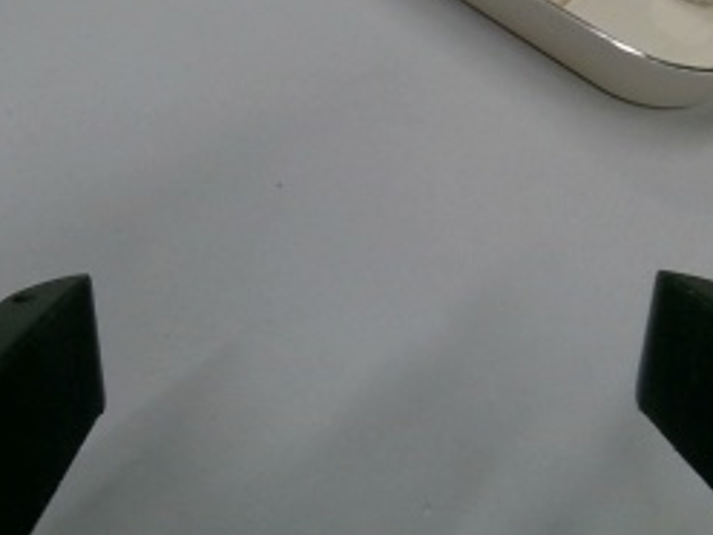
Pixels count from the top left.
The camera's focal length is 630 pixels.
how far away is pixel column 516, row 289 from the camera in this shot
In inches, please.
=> 5.6
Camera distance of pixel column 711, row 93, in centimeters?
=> 16.9
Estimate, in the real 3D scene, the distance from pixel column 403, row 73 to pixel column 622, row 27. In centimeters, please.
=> 7.3
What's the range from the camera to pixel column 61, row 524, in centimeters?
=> 10.3
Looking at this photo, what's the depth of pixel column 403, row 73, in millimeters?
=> 176
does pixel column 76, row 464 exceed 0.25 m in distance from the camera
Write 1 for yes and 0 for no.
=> 0
